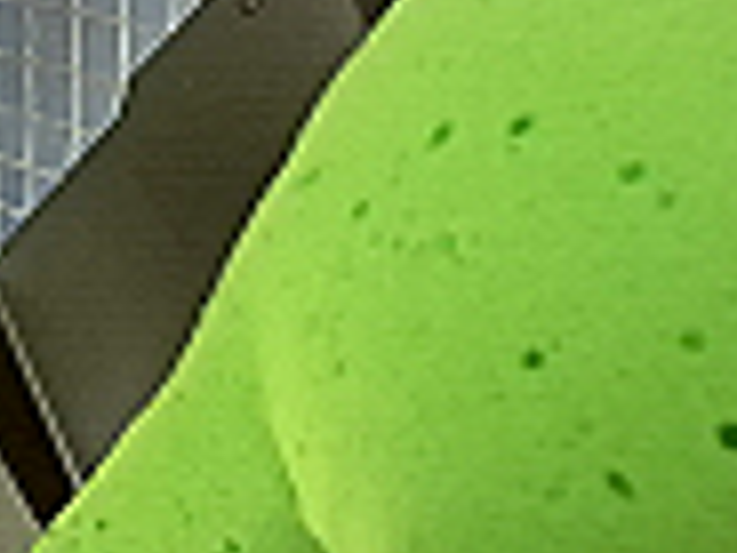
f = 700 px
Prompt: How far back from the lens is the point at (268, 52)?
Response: 263 millimeters.

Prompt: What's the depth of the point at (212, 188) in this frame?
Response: 291 millimeters.

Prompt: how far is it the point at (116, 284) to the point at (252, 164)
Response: 133 millimeters.

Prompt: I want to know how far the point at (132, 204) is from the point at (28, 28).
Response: 380 millimeters.

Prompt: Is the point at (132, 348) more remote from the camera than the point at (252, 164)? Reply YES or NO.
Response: YES.

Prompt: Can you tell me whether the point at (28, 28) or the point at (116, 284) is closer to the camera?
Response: The point at (116, 284).

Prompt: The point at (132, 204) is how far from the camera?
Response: 350 millimeters.

